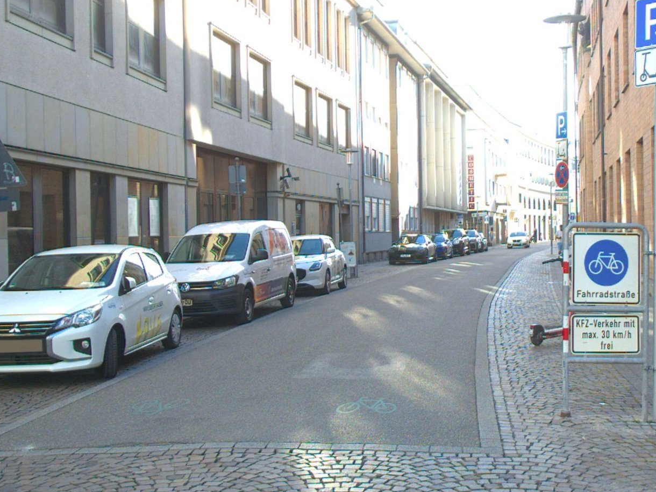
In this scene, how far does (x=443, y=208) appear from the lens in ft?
214

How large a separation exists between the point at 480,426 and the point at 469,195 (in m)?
72.5

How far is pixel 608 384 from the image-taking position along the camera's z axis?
28.8 feet

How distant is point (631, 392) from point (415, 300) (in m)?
10.5

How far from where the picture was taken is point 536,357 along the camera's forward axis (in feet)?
34.9

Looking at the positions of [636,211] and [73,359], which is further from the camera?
[636,211]

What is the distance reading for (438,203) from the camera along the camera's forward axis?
65464 mm

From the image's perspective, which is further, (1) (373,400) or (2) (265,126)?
(2) (265,126)

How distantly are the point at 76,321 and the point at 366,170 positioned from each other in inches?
1365

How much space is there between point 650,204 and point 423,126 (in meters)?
40.0

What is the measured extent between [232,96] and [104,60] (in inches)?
343

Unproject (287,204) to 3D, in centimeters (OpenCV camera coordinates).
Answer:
(-146, -143, 3160)

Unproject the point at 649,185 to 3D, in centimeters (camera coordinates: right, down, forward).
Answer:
(724, -129, 1901)

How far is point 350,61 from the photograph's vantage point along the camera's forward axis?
1606 inches

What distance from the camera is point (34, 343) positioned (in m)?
9.71

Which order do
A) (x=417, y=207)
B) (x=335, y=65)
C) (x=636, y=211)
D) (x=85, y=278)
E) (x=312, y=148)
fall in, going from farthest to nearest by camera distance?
(x=417, y=207) → (x=335, y=65) → (x=312, y=148) → (x=636, y=211) → (x=85, y=278)

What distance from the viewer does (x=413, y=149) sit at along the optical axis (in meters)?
56.1

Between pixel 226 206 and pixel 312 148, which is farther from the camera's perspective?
pixel 312 148

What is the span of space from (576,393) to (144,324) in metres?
5.63

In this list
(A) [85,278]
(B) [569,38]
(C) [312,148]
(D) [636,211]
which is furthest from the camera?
(C) [312,148]

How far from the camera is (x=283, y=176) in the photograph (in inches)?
1233

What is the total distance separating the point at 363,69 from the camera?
43.2 m

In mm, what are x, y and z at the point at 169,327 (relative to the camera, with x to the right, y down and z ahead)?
(-2194, 1074, 12292)
